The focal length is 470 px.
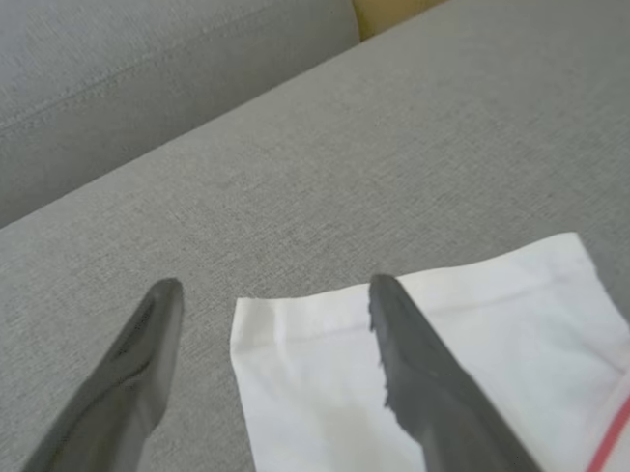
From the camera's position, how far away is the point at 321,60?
1.463 feet

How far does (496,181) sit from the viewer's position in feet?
0.727

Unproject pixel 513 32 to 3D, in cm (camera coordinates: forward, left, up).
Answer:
(30.9, -12.4, 12.8)

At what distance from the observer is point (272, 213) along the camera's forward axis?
0.693 ft

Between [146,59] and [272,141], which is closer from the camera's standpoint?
[272,141]

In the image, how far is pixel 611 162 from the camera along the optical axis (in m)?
0.230

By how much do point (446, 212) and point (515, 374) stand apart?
74mm

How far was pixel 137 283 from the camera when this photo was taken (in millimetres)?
189

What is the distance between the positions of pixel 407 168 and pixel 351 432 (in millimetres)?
126

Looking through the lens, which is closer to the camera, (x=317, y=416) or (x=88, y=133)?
(x=317, y=416)

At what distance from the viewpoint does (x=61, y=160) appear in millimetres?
321

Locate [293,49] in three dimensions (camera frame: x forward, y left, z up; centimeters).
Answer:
(41.6, 1.9, 16.3)

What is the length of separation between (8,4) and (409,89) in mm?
298

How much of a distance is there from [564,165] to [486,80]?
73mm

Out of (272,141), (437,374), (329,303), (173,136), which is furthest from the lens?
(173,136)

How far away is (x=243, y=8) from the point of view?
38.3cm

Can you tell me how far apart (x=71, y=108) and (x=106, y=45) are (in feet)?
0.178

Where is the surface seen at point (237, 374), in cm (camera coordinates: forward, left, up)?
(16.3, 2.7, -4.9)

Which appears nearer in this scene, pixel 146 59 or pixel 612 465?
pixel 612 465

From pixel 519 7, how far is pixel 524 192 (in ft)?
0.602

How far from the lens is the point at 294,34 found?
41.4cm

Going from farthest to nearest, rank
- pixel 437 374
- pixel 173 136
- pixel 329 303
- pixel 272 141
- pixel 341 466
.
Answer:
pixel 173 136 → pixel 272 141 → pixel 329 303 → pixel 341 466 → pixel 437 374

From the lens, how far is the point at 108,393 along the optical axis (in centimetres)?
7.1
